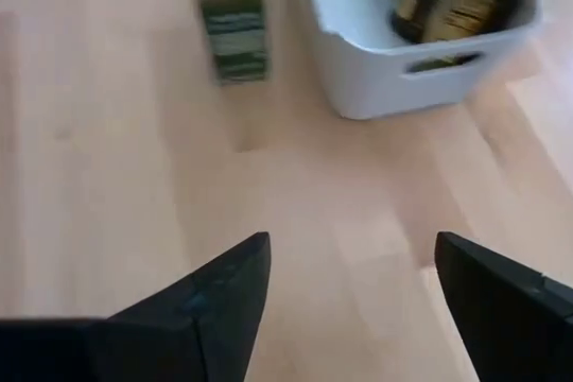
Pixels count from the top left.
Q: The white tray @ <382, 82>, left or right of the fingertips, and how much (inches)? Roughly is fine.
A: 1in right
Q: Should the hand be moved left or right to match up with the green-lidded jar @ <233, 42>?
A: left
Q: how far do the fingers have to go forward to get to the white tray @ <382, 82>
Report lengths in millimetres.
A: 128mm
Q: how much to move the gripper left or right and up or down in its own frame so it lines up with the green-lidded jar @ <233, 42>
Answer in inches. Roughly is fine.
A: 3in left, then 3in up
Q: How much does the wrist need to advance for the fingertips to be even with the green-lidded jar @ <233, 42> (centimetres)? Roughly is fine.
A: 15cm
